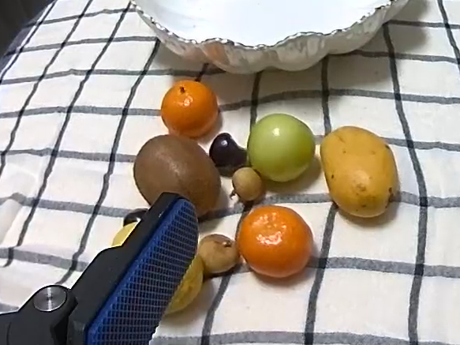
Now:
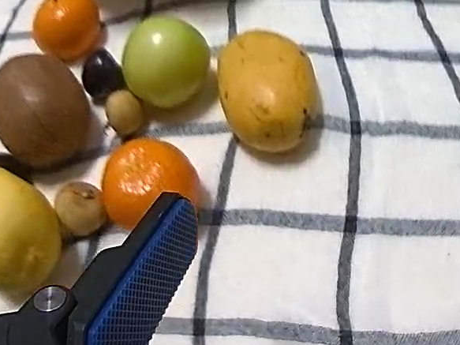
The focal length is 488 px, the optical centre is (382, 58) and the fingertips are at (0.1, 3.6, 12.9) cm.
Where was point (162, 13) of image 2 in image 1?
[269, 106]
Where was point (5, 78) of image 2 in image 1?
[152, 153]
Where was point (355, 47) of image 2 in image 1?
[423, 141]
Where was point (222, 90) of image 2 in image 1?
[327, 172]
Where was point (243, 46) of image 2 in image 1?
[343, 140]
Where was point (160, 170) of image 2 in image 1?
[288, 229]
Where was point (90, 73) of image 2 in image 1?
[217, 152]
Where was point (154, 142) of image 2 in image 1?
[277, 208]
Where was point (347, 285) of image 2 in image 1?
[416, 311]
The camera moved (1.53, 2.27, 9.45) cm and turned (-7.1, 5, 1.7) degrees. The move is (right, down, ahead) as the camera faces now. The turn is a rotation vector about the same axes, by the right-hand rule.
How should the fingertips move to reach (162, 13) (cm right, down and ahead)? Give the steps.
In image 1: (269, 106)
Lens distortion: too large to triangulate
Depth by eye: about 30.2 cm
Right of the camera: about -14.7 cm
Down from the camera: about -3.0 cm
From the fingertips = (right, down, depth) - fingertips = (-14.7, -3.0, 30.2) - (0.1, 3.6, 12.9) = (-14.8, -6.6, 17.3) cm
Between the fingers? no
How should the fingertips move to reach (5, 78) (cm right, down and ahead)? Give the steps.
In image 1: (152, 153)
Lens distortion: too large to triangulate
Depth by eye: about 19.5 cm
Right of the camera: about -19.4 cm
Down from the camera: about 1.1 cm
From the fingertips = (right, down, depth) - fingertips = (-19.4, 1.1, 19.5) - (0.1, 3.6, 12.9) = (-19.5, -2.5, 6.6) cm
Between the fingers? no
